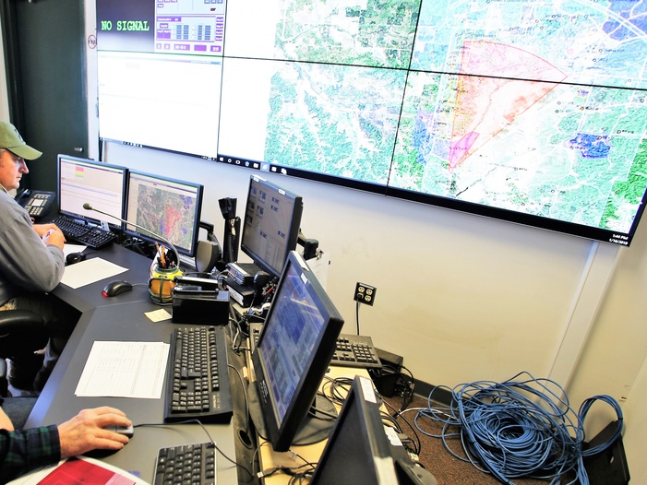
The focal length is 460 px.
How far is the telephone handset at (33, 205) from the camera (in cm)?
293.8
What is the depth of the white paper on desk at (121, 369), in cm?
140.0
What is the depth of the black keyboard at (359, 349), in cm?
169.2
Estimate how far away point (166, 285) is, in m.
1.871
